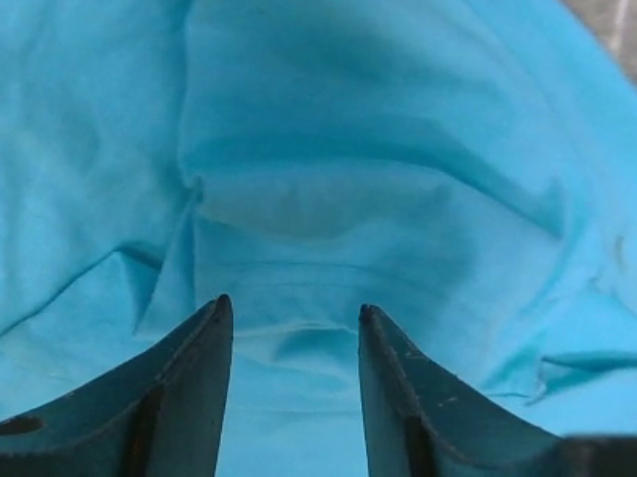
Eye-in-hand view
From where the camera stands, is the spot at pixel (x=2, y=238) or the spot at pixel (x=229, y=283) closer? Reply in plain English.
Looks like the spot at pixel (x=2, y=238).

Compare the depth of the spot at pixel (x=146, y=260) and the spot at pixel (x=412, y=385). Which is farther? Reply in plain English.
Looks like the spot at pixel (x=146, y=260).

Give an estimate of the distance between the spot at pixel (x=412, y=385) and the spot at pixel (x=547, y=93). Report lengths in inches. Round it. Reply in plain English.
6 in

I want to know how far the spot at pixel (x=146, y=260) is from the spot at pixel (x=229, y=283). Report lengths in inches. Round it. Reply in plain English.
They're about 1 in apart.

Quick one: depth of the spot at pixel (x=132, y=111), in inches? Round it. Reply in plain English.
Somewhere near 6 in.

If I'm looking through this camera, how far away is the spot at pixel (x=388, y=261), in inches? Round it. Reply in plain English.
About 8 in.

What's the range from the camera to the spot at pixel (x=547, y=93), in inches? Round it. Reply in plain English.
It's 8 in away.

